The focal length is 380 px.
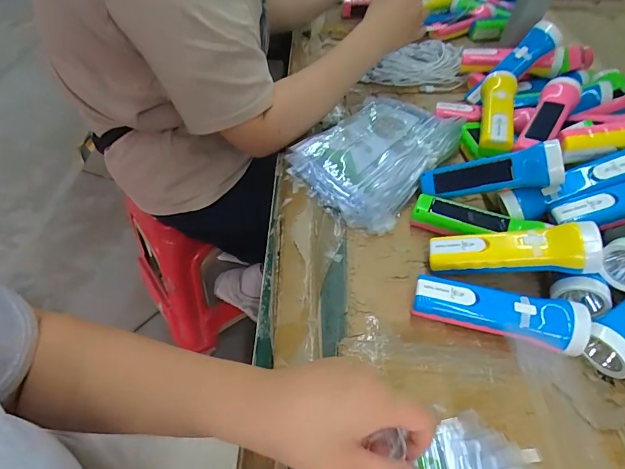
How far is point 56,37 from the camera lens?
54.9 centimetres

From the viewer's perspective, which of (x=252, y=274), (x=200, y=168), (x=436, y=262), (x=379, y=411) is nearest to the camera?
(x=379, y=411)

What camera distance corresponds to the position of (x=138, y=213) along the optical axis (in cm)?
84.8

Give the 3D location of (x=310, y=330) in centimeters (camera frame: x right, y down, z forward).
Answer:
(-0.2, 9.5, 37.5)

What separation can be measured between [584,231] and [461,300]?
0.135 m

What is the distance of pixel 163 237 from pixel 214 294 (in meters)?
0.263

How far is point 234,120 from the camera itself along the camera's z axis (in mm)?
550

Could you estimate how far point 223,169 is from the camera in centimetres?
65.6

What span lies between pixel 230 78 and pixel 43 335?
0.383 m

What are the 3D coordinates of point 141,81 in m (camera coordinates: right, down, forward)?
(-0.246, -0.220, 0.542)

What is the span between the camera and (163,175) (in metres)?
0.675

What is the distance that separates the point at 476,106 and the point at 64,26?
632 millimetres

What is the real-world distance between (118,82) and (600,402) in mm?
711

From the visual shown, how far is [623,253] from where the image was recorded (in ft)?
1.251

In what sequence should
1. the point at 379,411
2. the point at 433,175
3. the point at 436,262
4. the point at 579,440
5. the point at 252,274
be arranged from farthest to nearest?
the point at 252,274 → the point at 433,175 → the point at 436,262 → the point at 579,440 → the point at 379,411

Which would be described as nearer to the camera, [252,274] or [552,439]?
[552,439]

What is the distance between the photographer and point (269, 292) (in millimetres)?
432

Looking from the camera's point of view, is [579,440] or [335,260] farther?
[335,260]

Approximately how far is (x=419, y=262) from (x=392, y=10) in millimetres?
373

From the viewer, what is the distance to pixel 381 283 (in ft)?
1.433

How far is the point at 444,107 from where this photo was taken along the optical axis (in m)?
0.639

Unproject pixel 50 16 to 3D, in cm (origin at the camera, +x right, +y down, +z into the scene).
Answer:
(-36.8, -30.7, 53.0)

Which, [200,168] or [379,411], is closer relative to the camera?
[379,411]
